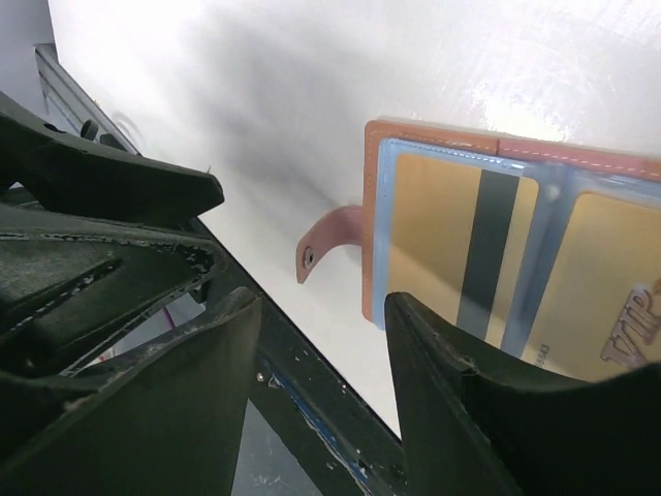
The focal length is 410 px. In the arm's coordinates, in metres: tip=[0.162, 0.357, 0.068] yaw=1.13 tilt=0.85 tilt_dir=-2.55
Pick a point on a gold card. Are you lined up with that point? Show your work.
Gold card: pixel (595, 328)
Spot straight below the gripper: (400, 251)
Gap right in the image ≈ 0.078 m
Gap up in the image ≈ 0.001 m
Image right, in the arm's axes = (cos(yaw), sin(yaw)) = (cos(1.13), sin(1.13)) = (0.427, 0.904)
Image up, in the arm's axes = (-sin(yaw), cos(yaw)) = (-0.904, 0.427)
Move = gap right · image right + gap up · image up = 0.078 · (0.427, 0.904) + 0.001 · (-0.904, 0.427) = (0.032, 0.071) m
Target = tip + move = (0.162, 0.357) + (0.032, 0.071) = (0.194, 0.428) m
Length of the move = √(0.032² + 0.071²) = 0.078 m
Lined up (within 0.02 m)? 0.078 ≥ 0.02, so no
